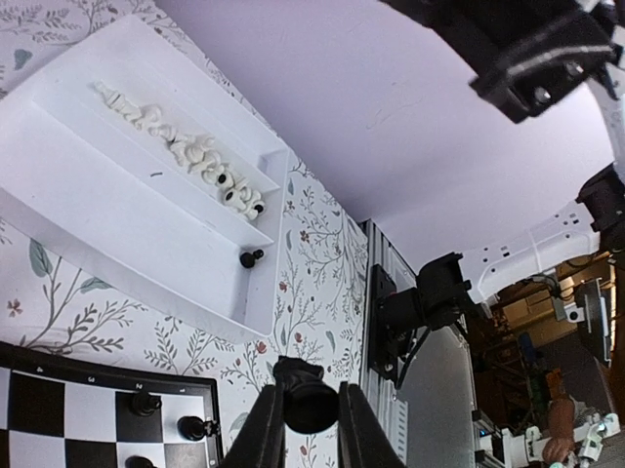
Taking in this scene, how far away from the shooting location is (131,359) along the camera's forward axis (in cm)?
19.1

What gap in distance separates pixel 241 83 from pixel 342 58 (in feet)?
0.534

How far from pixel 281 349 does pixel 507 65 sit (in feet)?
0.972

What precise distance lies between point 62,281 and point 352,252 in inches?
16.37

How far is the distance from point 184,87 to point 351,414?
0.368m

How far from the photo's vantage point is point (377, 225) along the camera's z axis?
665mm

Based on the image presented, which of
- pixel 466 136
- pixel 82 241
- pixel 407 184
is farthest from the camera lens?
pixel 407 184

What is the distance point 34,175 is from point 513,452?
1.219 metres

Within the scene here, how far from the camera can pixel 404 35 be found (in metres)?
0.425

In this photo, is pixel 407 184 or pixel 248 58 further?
pixel 407 184

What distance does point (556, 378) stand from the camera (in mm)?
2330

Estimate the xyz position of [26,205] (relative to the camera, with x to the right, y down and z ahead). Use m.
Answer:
(-0.163, -0.014, 0.144)

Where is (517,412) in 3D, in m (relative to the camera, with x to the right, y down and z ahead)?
(1.970, 1.747, 2.412)

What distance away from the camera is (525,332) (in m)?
2.869

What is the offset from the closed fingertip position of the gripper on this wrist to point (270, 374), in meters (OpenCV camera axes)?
(-0.036, 0.080, 0.188)

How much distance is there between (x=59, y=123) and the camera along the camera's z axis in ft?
0.683

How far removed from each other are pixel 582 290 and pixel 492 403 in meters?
2.305

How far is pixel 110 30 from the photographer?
256 millimetres

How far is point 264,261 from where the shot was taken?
317mm

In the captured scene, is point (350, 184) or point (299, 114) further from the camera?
point (350, 184)

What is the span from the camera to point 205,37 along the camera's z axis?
0.452 metres

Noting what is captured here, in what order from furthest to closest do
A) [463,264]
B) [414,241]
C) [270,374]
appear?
[414,241] → [463,264] → [270,374]

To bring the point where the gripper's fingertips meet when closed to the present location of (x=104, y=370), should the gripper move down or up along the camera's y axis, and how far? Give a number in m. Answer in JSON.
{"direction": "down", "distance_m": 0.032}

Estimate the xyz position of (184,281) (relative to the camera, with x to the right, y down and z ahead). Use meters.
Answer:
(-0.102, 0.042, 0.256)

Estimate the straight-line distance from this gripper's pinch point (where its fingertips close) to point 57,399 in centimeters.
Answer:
14.6

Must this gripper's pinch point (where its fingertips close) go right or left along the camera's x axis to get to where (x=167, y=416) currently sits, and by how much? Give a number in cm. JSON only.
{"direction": "left", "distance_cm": 9.1}
